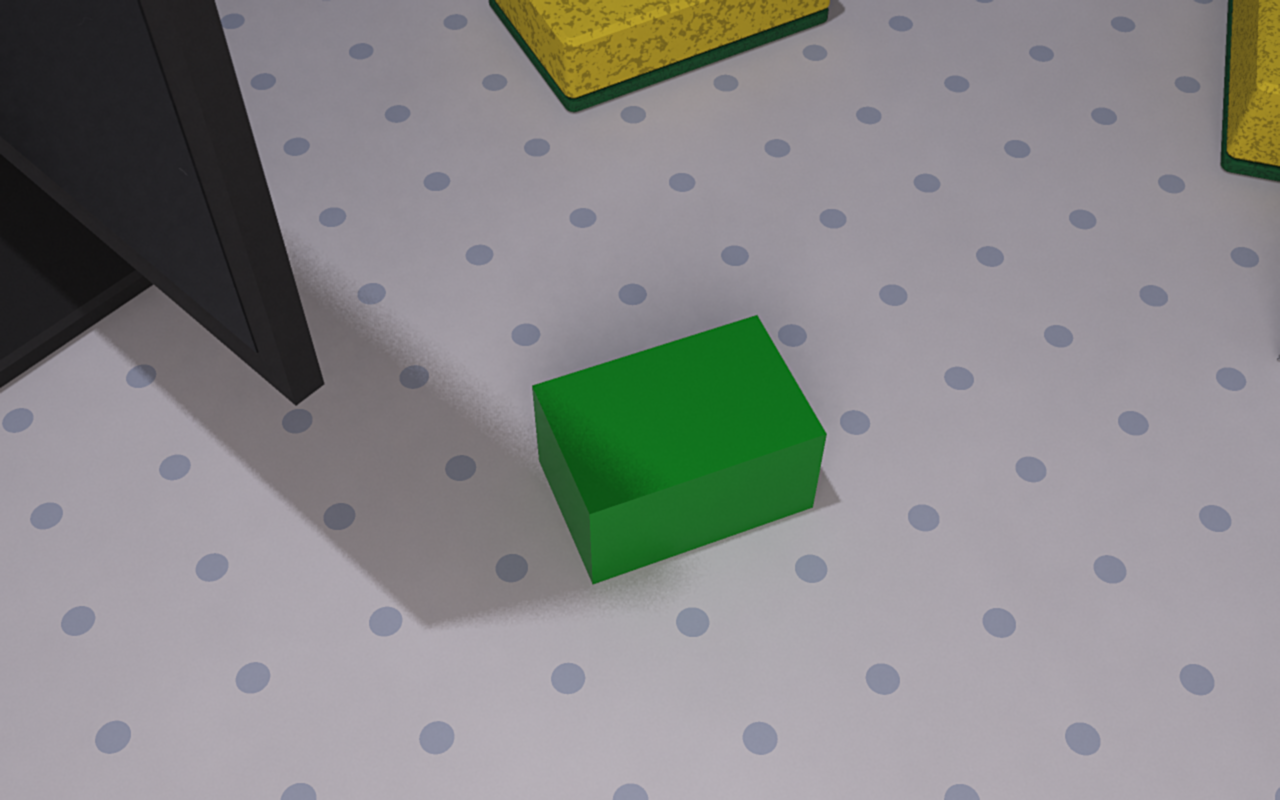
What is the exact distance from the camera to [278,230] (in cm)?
27.3

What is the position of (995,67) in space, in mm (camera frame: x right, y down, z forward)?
(132, -123, 535)

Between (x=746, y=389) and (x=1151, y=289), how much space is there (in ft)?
0.521

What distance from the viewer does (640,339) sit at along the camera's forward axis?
0.458 meters

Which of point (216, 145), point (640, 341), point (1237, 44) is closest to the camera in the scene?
point (216, 145)

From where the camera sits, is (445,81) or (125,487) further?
(445,81)

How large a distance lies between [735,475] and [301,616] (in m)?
0.126

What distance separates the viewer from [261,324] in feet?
0.953

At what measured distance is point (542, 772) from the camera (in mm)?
373

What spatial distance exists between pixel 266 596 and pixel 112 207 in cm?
13.3

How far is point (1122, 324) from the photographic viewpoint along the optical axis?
1.517 feet

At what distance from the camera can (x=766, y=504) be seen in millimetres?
408

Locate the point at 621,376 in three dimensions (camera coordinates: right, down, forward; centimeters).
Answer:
(-0.5, -0.7, 40.2)

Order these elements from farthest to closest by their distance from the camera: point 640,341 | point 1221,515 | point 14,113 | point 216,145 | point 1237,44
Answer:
point 1237,44
point 640,341
point 1221,515
point 14,113
point 216,145

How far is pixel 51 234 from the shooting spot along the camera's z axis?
470 millimetres

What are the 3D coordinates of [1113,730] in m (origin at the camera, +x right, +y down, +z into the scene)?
(0.125, 0.087, 0.380)

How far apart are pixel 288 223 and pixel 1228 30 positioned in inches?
13.93

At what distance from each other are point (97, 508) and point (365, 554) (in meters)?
0.081

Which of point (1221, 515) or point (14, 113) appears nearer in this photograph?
point (14, 113)

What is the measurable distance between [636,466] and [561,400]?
0.030 m

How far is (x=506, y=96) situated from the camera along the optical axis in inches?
20.66

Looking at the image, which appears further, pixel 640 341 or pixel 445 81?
pixel 445 81

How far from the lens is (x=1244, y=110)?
48.4cm
